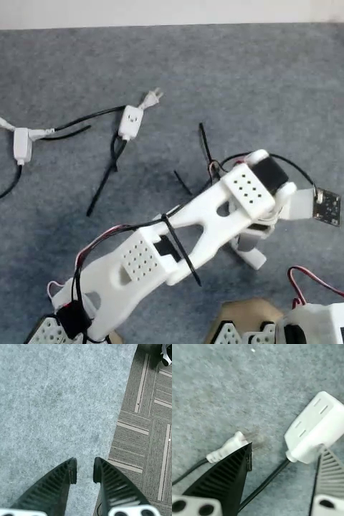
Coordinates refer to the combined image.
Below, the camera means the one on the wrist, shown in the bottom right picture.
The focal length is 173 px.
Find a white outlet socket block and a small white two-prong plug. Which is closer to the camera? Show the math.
White outlet socket block: pixel (321, 427), depth: about 11.5 cm
Small white two-prong plug: pixel (229, 447), depth: about 14.7 cm
Compare the depths: 11.5 < 14.7
Answer: white outlet socket block
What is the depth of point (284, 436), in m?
0.15
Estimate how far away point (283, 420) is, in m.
0.14
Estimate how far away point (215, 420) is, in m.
0.14
